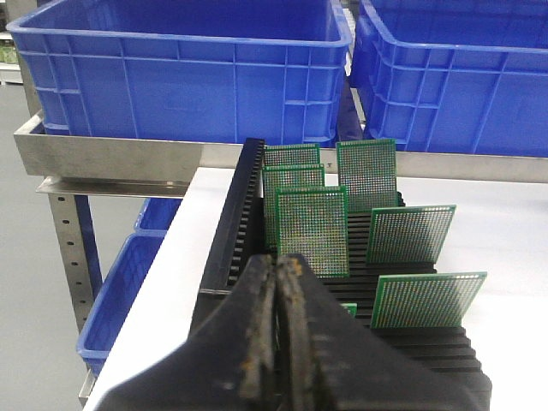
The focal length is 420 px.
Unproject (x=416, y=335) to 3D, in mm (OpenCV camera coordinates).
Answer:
(99, 104, 295)

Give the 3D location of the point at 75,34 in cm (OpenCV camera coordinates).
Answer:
(-23.5, -17.9, 50.0)

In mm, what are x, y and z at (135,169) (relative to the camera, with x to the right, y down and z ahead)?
(-199, -25, 603)

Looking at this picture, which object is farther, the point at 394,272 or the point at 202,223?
the point at 202,223

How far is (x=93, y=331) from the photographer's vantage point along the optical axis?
800 millimetres

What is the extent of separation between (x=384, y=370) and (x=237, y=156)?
0.537 metres

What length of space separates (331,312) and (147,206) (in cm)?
105.2

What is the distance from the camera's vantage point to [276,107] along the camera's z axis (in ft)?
1.832

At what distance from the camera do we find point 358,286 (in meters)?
0.340

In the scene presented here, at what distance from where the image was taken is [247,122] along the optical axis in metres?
0.574

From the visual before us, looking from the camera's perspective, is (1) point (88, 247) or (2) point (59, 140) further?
(1) point (88, 247)

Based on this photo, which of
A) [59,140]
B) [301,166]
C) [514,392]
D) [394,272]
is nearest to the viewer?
[514,392]

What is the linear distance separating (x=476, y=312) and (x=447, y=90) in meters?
0.295

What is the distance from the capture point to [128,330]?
0.331 metres

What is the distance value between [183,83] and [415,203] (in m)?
0.331

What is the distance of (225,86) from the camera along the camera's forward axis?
0.541 meters

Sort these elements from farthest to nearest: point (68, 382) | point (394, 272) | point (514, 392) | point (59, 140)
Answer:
1. point (68, 382)
2. point (59, 140)
3. point (394, 272)
4. point (514, 392)

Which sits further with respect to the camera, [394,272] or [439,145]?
[439,145]

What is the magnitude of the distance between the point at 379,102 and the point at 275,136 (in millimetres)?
150

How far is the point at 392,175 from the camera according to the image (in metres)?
0.438

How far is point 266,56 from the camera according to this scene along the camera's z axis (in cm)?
51.4

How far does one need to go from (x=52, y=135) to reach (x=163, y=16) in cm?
35.2

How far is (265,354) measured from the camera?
8.1cm
